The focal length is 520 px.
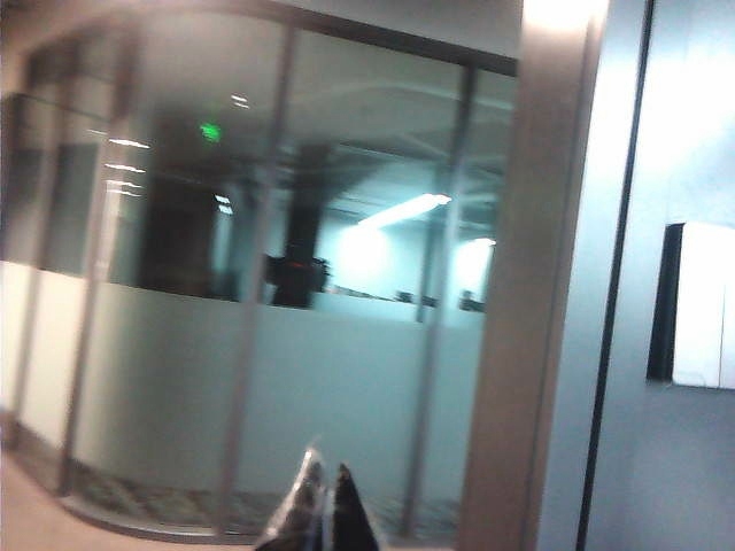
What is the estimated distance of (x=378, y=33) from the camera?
1812 mm

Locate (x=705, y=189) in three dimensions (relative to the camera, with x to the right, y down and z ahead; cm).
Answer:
(17.8, -4.7, 28.4)

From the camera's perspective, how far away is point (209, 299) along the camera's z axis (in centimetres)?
204.4

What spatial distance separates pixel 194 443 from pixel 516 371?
2.08 m

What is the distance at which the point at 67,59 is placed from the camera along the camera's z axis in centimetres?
208.5

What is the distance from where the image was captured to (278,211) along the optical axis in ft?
6.77

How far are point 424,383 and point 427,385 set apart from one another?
1.6cm

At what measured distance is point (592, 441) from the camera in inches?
10.56

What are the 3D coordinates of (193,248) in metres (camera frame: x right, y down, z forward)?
(-0.725, -0.112, 2.061)

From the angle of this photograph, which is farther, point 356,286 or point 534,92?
point 356,286

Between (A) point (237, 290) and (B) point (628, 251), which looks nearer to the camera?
(B) point (628, 251)

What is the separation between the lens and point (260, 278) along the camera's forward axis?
2.05 m

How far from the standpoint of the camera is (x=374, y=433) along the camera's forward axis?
216.2 cm

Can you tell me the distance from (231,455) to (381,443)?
0.61 m

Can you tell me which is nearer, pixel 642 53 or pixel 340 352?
pixel 642 53

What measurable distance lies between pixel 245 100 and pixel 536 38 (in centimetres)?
178.6

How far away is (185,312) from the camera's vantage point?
2.05m

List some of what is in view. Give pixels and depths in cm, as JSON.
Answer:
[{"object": "white switch plate", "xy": [701, 305], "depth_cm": 28.3}]
